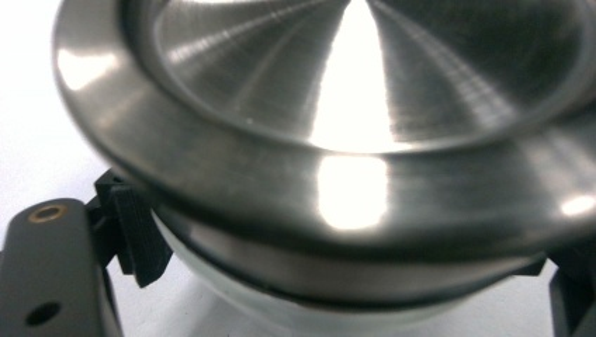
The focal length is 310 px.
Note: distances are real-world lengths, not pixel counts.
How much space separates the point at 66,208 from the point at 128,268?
2.3 centimetres

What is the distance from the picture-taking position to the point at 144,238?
0.266 feet

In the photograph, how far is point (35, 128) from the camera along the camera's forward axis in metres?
0.156

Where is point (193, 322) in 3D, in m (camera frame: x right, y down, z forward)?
(-0.040, 0.059, 0.116)

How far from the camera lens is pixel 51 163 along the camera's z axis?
0.146 m

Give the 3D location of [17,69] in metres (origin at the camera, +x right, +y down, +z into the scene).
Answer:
(-0.162, -0.057, 0.175)

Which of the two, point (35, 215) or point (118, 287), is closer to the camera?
point (35, 215)

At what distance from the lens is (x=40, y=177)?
142 millimetres

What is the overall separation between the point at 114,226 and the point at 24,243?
0.019m

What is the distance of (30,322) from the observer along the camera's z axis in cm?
4.7

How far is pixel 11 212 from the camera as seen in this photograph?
0.436 feet

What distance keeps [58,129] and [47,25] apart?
0.295ft

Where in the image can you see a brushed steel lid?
(338, 141)

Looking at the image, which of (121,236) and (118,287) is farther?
(118,287)

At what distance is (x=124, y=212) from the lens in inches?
3.00

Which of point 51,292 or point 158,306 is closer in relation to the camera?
point 51,292

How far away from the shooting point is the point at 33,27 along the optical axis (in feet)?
0.635
